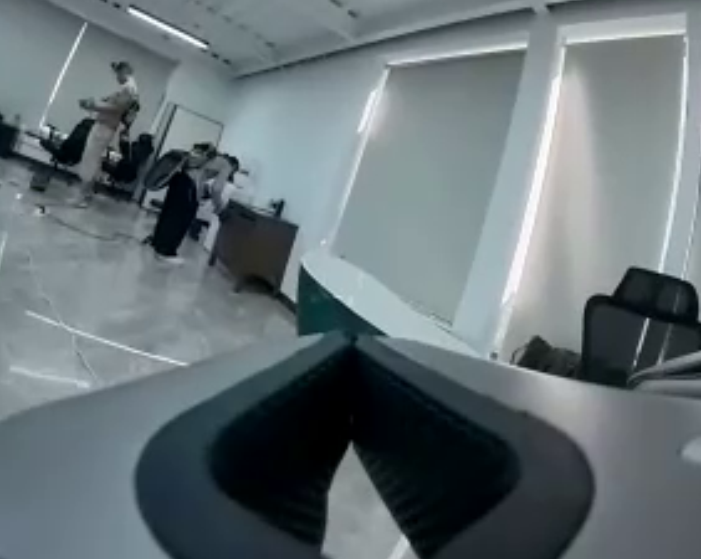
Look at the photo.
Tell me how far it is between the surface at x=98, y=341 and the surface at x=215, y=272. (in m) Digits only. 2.17
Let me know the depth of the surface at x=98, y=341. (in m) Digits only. 1.73
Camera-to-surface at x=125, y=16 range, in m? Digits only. 3.61
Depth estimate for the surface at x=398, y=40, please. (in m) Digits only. 3.05
